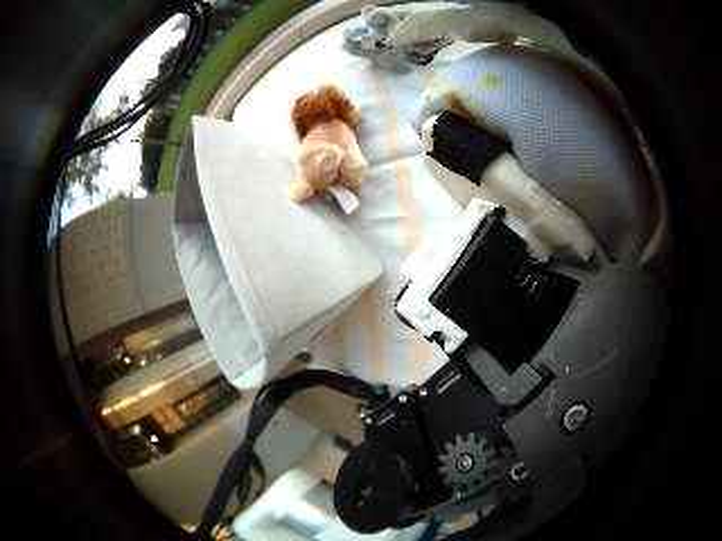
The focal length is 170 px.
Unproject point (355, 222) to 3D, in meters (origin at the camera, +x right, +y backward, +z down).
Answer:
(-0.006, -0.215, -0.057)

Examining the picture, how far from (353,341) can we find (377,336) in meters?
0.047

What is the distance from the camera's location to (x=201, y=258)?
0.253m

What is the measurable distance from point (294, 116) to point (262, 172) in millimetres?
73

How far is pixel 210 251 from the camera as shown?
272 millimetres

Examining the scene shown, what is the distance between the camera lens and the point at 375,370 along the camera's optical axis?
0.254 metres

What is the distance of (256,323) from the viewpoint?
73mm

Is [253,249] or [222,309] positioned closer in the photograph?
[253,249]

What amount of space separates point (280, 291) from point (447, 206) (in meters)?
0.171

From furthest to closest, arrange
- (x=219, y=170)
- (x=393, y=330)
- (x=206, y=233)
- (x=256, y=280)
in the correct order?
(x=206, y=233) → (x=393, y=330) → (x=219, y=170) → (x=256, y=280)

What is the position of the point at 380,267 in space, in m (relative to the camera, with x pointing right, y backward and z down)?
(0.023, -0.198, 0.001)

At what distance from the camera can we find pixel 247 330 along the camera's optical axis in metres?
0.247

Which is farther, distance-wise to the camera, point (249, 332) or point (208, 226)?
point (208, 226)

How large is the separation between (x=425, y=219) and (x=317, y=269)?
125mm

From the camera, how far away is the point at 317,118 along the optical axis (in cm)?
13.7

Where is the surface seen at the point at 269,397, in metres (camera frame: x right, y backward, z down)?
(-0.132, -0.193, 0.192)

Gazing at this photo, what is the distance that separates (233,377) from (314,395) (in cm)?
233.2

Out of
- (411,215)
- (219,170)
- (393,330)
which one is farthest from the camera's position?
(393,330)

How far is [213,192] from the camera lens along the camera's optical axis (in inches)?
3.51

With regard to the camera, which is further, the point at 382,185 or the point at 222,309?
the point at 222,309

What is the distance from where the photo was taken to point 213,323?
8.48 inches

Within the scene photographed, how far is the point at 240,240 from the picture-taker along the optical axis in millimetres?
89

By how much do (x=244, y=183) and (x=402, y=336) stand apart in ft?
0.810
